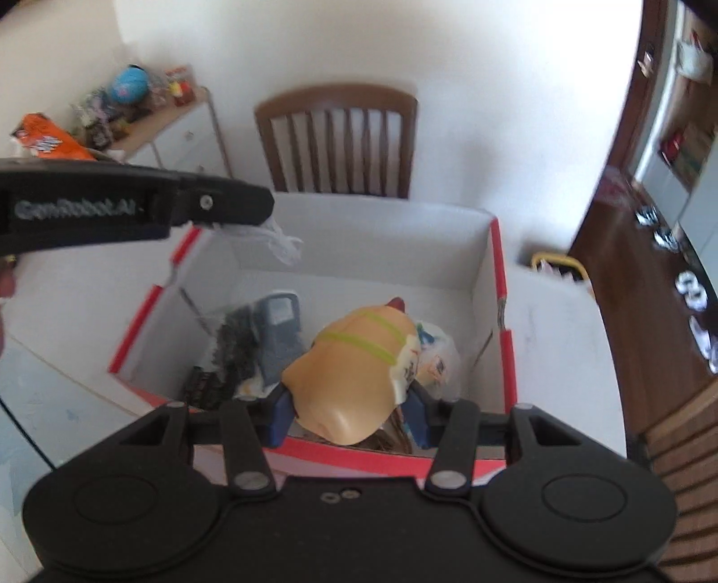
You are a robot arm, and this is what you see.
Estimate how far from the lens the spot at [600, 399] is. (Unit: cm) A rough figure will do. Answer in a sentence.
The photo places the spot at [600, 399] at a depth of 27 cm.
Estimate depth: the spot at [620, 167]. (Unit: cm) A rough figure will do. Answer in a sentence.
The estimated depth of the spot at [620, 167] from the camera is 192 cm.
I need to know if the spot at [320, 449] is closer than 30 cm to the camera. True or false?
true
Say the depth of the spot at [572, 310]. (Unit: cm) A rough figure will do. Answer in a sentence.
The spot at [572, 310] appears at a camera distance of 33 cm.
